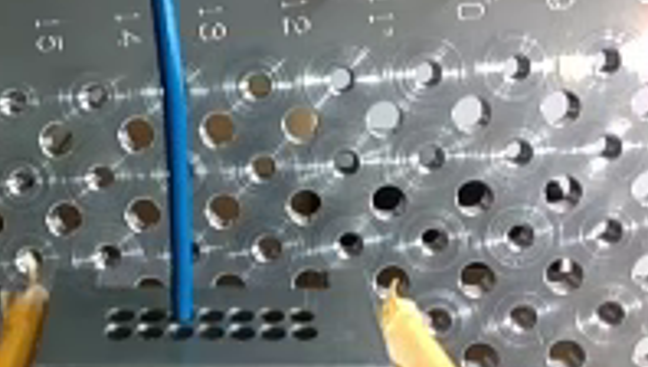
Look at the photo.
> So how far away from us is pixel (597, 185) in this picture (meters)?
0.242 m.
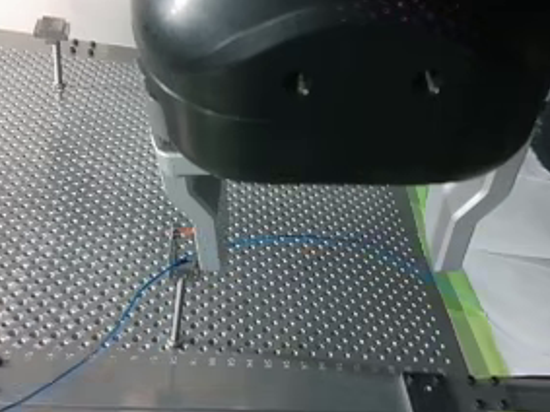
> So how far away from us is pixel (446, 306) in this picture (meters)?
0.738 m.
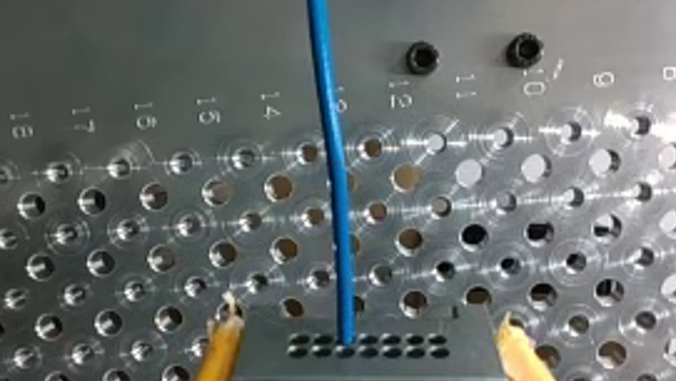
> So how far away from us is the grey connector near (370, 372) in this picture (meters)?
0.108 m.
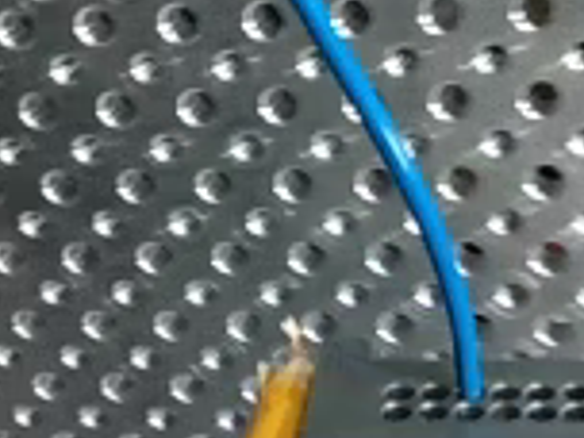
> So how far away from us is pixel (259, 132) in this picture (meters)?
0.274 m.
